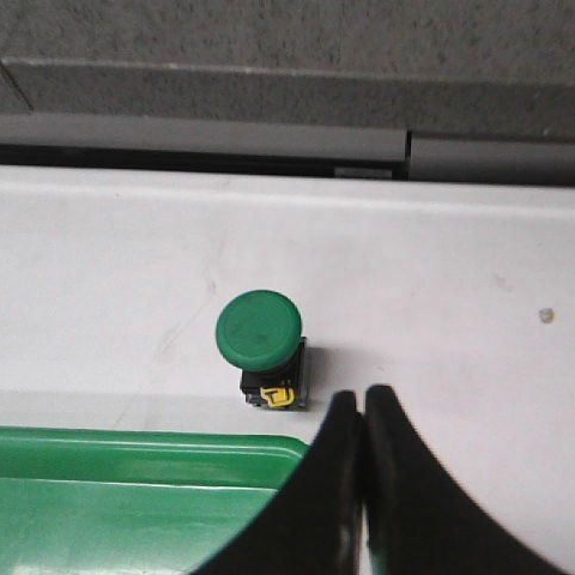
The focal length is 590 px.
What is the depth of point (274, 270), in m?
0.36
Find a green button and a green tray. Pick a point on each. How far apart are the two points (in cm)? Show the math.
Green button: pixel (260, 324), depth ≈ 25.8 cm
Green tray: pixel (77, 502), depth ≈ 29.6 cm
Gap in the image plane ≈ 13.4 cm
Depth gap = 29.6 − 25.8 = 3.8 cm
Distance = √(gap in the image plane² + depth gap²) = √(13.4² + 3.8²) = 13.9 cm
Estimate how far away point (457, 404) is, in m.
0.32
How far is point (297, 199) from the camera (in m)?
0.39
